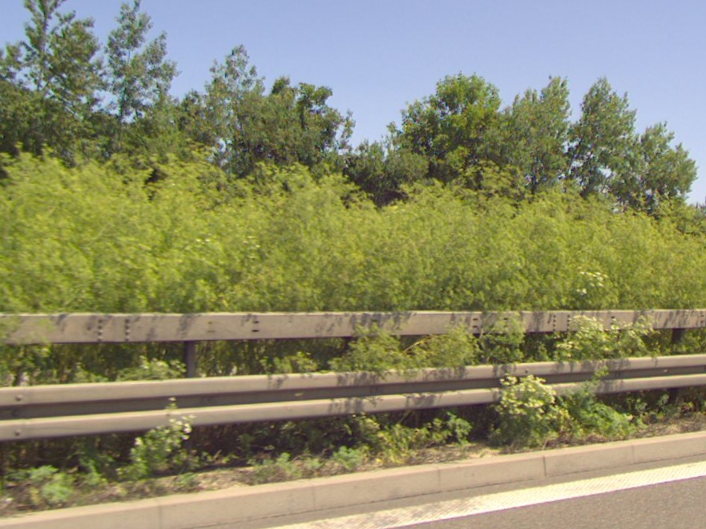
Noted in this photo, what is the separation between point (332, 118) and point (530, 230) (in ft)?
99.1

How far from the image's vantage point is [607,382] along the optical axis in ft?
23.8

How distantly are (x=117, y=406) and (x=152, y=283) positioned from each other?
0.86 m

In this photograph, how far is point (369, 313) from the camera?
20.4ft

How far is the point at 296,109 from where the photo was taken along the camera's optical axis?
3639cm

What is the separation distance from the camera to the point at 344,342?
240 inches

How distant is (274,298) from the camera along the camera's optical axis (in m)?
5.97

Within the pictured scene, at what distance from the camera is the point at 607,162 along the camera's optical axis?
43.4m

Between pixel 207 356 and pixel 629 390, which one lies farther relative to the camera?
pixel 629 390

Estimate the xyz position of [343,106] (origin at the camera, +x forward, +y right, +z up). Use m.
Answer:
(37.85, -0.44, 7.28)

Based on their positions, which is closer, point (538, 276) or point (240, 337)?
point (240, 337)

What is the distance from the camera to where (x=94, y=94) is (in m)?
34.4

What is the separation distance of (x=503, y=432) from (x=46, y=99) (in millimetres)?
27053

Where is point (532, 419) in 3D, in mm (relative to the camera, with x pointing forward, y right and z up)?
(6564, 1501, -1248)

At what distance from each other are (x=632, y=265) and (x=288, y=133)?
27096mm

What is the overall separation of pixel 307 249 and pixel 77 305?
1982 mm

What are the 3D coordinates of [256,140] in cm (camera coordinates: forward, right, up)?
(3677, -448, 553)

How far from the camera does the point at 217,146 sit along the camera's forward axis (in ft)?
114

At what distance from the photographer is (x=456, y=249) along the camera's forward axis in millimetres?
6784

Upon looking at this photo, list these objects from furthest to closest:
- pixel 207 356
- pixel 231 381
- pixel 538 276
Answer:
pixel 538 276 > pixel 207 356 > pixel 231 381

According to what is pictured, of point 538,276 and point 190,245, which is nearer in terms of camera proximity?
point 190,245

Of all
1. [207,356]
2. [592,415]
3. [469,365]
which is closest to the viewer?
[207,356]

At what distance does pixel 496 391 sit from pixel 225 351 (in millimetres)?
2216
